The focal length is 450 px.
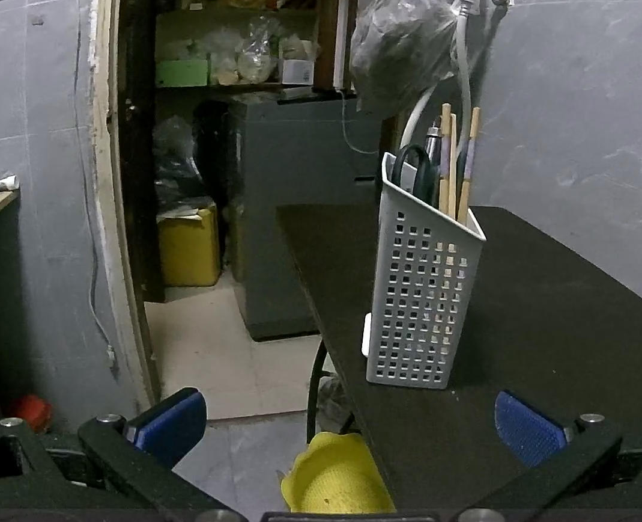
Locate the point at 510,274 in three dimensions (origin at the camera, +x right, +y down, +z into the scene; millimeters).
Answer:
(271, 17, 603)

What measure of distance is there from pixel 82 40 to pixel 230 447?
1.155 m

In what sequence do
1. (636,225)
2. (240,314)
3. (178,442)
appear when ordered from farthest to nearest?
(240,314) > (636,225) > (178,442)

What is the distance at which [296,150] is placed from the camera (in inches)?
55.06

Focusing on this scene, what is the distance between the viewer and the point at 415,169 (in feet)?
1.279

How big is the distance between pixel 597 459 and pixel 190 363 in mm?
1601

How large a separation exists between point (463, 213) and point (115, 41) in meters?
0.902

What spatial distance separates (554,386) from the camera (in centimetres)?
37.5

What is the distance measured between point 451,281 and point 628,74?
532mm

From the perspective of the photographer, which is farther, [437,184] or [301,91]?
[301,91]

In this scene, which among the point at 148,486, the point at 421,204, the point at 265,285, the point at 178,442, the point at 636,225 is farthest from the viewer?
the point at 265,285

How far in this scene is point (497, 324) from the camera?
1.570ft

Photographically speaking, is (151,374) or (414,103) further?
(151,374)

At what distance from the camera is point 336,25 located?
74.49 inches

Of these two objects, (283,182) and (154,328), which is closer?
(283,182)

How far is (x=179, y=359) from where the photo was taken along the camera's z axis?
61.48 inches

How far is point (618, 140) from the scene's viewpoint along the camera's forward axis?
0.584 metres

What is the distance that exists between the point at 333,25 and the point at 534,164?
147.9cm

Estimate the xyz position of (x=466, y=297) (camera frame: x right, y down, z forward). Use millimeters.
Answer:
(113, 28, 336)

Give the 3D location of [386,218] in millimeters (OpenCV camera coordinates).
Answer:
(46, -30, 316)

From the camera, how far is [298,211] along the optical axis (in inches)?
31.39

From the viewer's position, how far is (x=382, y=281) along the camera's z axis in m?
0.337

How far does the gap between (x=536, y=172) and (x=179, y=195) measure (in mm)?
1482
